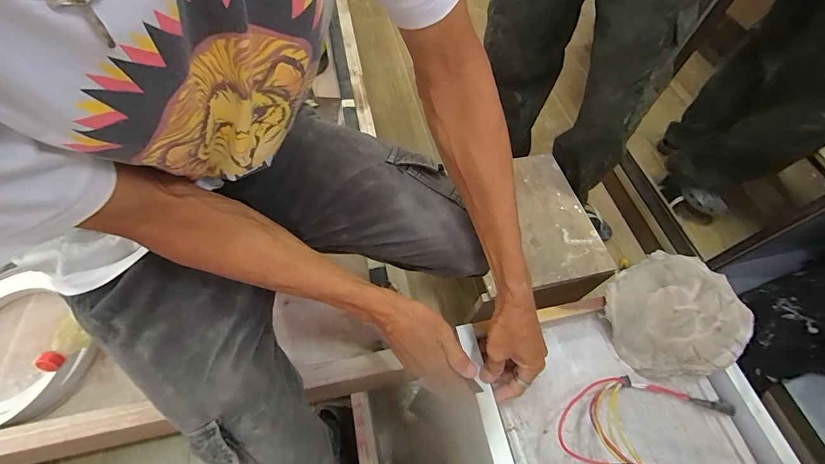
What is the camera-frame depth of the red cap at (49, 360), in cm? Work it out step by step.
Opposite edges: (33, 361), (65, 361)
Real span across the view ≈ 4.6 cm
Span in the image = 65 − 33 = 32 px
Focal length ≈ 350 px
Distance = focal length × real span ÷ span in the image = 350 × 4.6 ÷ 32 = 50.3 cm
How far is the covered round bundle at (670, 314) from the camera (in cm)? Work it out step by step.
Opposite edges: (605, 314), (753, 315)
Real span across the view ≈ 20.8 cm
Span in the image = √((753 − 605)² + (315 − 314)²) = 148 px
Distance = focal length × real span ÷ span in the image = 350 × 20.8 ÷ 148 = 49.2 cm
